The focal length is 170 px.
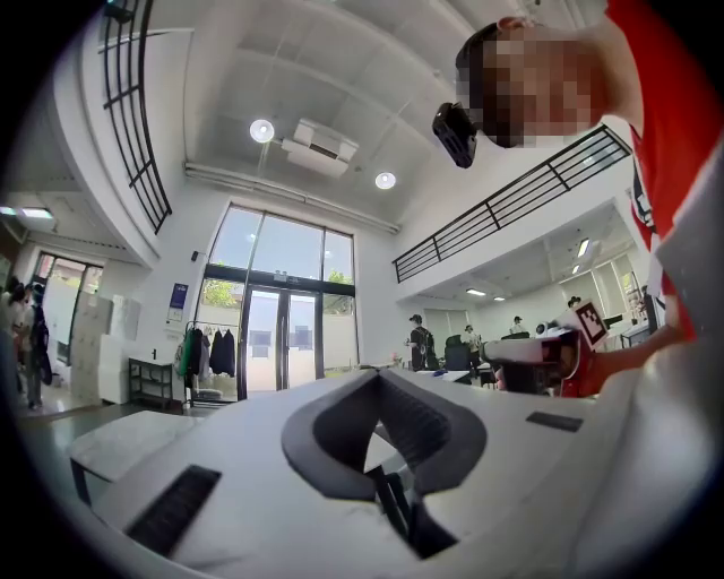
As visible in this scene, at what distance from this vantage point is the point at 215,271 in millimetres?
2572

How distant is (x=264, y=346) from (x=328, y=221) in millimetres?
3201

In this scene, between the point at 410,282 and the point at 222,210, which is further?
the point at 410,282

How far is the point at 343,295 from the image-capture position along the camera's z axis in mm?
4024

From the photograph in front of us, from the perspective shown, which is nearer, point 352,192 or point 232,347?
point 232,347

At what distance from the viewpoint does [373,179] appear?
4.166m

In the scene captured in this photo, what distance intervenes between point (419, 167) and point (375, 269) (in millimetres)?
2951

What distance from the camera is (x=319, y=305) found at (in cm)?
361.6

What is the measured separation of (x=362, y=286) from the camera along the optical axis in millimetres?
4102

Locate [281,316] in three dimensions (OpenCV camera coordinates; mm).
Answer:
(-1749, 592, 3150)

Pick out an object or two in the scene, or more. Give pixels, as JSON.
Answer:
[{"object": "blue door sign", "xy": [178, 296]}]

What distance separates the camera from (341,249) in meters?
4.433

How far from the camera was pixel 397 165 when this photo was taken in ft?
12.552

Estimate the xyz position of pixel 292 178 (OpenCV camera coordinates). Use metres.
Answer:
(-1.926, -2.716, 3.659)

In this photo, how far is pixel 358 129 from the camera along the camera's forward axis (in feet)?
9.560

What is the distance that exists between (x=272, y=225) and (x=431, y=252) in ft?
12.548

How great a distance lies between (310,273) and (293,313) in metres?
1.004
